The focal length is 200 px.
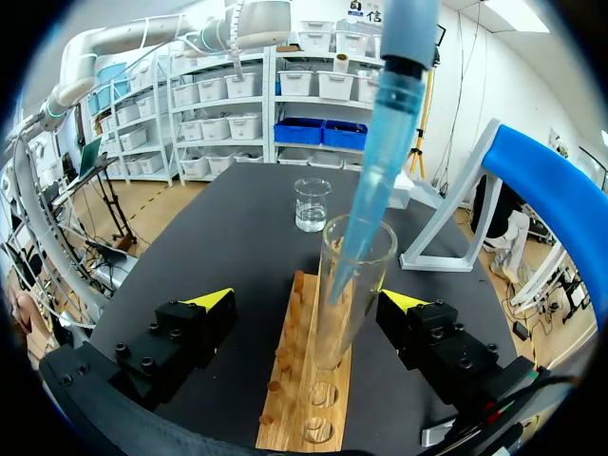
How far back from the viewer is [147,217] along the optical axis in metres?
1.60

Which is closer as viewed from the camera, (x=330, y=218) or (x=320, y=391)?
(x=320, y=391)

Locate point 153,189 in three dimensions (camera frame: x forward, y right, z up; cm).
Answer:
(206.6, -205.4, 43.2)

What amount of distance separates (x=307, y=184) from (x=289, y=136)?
1436 millimetres

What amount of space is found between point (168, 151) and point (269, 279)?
9.206 feet

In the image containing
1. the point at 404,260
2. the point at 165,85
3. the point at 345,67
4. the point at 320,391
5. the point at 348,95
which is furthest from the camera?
the point at 165,85

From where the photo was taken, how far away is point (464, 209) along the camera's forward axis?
2.04m

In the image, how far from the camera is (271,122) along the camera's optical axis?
160.8 cm

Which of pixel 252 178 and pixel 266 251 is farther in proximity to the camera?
pixel 252 178

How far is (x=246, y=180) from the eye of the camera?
1.773 feet

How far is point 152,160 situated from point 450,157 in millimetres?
3951

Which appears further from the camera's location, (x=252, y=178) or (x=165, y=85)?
(x=165, y=85)

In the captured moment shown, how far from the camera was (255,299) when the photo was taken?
254 millimetres

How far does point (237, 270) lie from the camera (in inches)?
11.53

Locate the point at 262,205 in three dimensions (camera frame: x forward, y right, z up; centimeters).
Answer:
(44.2, -10.1, 3.7)

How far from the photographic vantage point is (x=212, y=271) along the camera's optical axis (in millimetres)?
286

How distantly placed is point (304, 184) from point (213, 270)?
0.718ft

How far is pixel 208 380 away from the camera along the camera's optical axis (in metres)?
0.15

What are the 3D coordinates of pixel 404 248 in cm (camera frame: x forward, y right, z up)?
(34.6, 18.2, -5.0)

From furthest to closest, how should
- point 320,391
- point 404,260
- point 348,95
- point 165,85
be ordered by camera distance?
point 165,85 → point 348,95 → point 404,260 → point 320,391

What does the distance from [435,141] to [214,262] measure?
250.3 centimetres

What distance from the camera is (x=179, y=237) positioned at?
34.1 cm

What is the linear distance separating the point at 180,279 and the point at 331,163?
73.05 inches
